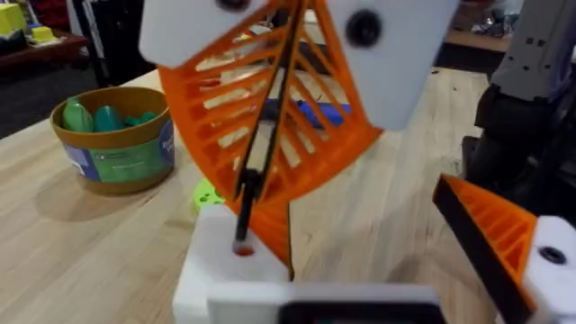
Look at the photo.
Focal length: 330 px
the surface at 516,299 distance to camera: 13 centimeters
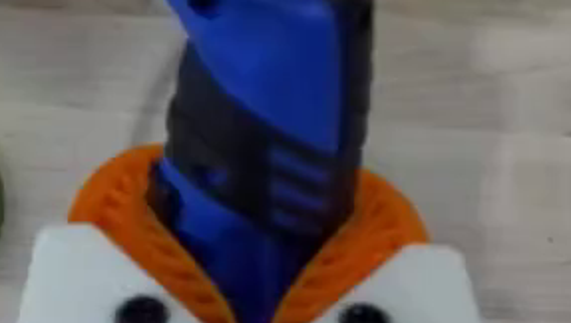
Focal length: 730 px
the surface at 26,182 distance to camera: 35 centimeters
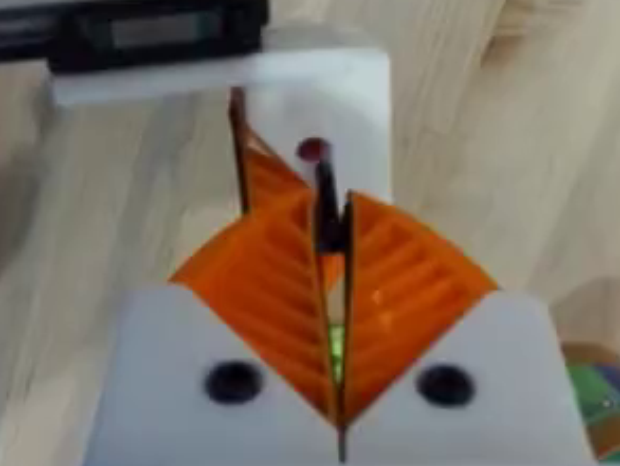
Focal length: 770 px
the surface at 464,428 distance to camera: 11 centimeters
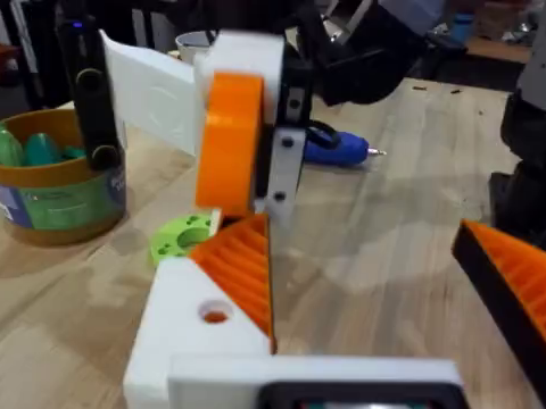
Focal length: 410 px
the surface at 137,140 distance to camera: 63 centimeters
